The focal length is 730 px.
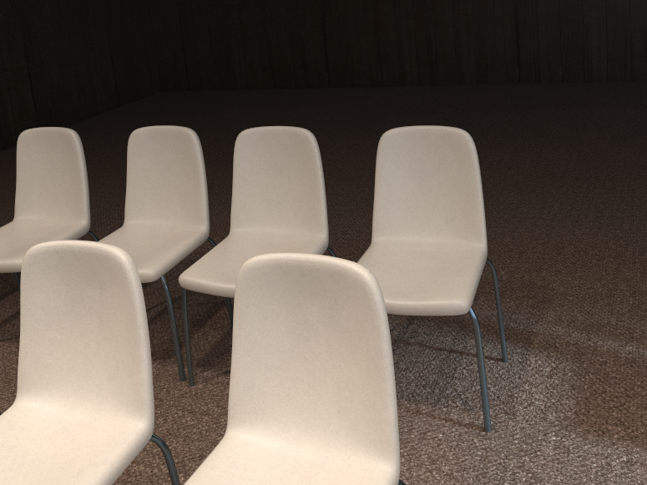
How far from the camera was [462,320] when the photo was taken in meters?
3.19

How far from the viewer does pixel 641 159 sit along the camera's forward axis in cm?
485

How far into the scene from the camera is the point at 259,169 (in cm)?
301

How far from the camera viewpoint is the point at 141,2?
8644 mm

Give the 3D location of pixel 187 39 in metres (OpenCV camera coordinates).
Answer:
(-1.69, -2.48, 8.75)

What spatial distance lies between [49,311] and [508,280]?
2.15 meters

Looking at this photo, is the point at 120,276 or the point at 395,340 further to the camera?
the point at 395,340

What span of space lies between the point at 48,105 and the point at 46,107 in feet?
0.09

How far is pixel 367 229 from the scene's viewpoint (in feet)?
13.8

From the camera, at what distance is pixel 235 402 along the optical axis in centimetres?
185

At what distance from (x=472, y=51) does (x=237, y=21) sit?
2.81 meters

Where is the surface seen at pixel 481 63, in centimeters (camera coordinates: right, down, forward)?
(166, -186, 750)

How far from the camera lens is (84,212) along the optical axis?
335cm

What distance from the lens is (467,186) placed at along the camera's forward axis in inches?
105

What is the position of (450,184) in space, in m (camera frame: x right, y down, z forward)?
(0.47, -0.21, 2.72)

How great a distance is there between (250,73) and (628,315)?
6326mm

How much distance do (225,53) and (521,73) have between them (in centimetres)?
350

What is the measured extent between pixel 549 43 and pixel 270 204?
5.16 m

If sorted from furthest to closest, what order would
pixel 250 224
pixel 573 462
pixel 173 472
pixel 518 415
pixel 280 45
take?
pixel 280 45, pixel 250 224, pixel 518 415, pixel 573 462, pixel 173 472

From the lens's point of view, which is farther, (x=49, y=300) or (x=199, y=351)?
(x=199, y=351)

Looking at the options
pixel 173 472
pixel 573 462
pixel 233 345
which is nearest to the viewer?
pixel 233 345

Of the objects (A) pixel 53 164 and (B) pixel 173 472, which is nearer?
(B) pixel 173 472

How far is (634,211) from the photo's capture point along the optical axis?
407cm
